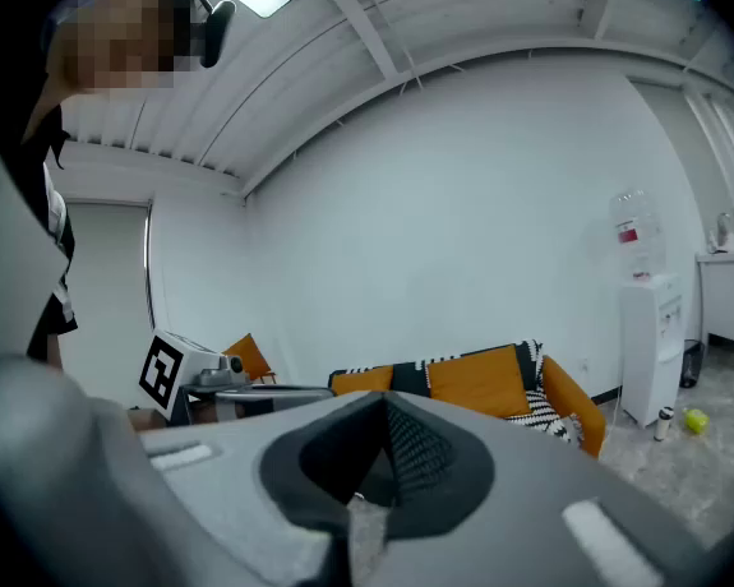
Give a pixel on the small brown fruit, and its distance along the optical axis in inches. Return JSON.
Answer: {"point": null, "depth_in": null}
